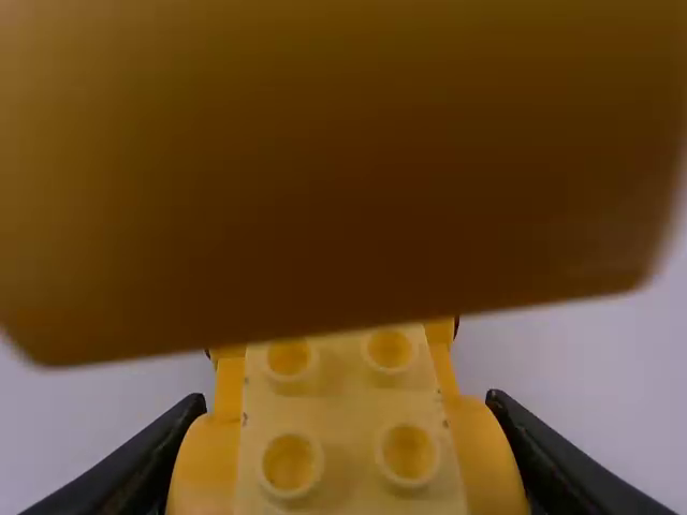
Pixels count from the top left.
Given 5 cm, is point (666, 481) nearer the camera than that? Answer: no
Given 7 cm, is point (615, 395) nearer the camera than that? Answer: no
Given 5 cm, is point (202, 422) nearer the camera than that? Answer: no
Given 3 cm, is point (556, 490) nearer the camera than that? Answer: no
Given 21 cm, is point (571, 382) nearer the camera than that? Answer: yes
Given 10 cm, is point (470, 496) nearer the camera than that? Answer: yes
